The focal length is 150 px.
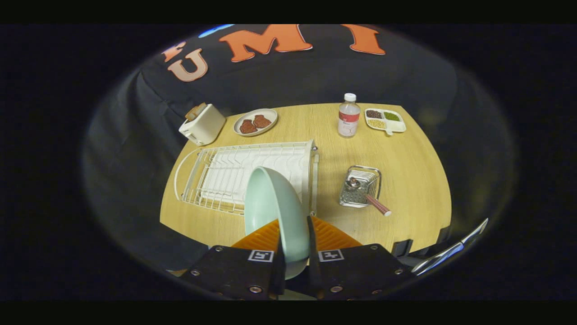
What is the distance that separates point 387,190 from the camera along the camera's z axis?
346 mm

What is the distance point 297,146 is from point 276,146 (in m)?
0.07

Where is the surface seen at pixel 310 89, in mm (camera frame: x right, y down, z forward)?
(81, -419, 593)

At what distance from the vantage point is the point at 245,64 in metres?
0.48

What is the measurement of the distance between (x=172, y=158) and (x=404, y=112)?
4.800 feet

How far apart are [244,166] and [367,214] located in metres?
0.41

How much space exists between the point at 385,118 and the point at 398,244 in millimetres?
486

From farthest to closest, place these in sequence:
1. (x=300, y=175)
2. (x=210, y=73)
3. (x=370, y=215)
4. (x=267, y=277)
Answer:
(x=210, y=73), (x=300, y=175), (x=370, y=215), (x=267, y=277)

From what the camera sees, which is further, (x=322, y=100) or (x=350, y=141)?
(x=322, y=100)

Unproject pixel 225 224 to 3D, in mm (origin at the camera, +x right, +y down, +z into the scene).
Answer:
(-212, 200, 398)

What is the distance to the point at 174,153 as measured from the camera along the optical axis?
2.763 feet

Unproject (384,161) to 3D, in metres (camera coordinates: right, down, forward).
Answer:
(0.279, -0.023, 0.390)

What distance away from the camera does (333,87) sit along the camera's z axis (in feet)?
1.85

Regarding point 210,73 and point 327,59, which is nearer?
point 327,59

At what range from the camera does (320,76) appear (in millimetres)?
522

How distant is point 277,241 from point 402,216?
0.38 m

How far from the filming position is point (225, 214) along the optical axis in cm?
41.4

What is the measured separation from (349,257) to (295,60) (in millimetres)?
704

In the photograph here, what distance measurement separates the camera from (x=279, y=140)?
51.6 centimetres

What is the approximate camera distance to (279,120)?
0.57 m

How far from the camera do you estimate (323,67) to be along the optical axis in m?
0.48

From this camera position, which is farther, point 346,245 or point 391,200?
point 391,200

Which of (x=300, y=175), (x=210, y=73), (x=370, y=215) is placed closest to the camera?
(x=370, y=215)
